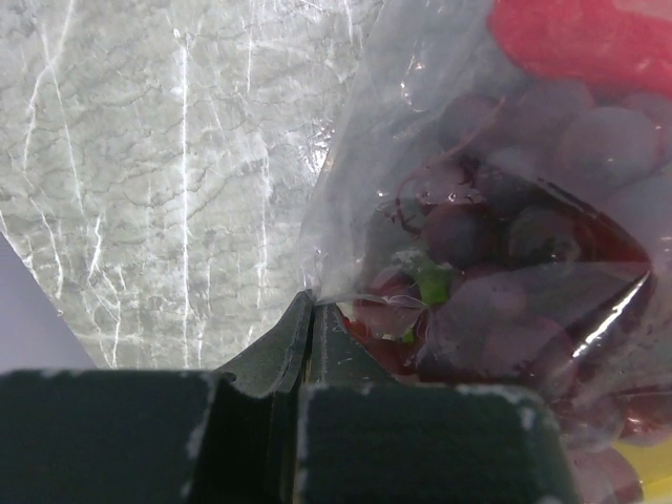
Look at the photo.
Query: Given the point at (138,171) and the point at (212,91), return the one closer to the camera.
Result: the point at (212,91)
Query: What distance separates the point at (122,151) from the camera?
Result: approximately 17 centimetres
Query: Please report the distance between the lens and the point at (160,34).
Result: approximately 14 centimetres
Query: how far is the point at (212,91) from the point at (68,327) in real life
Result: approximately 18 centimetres
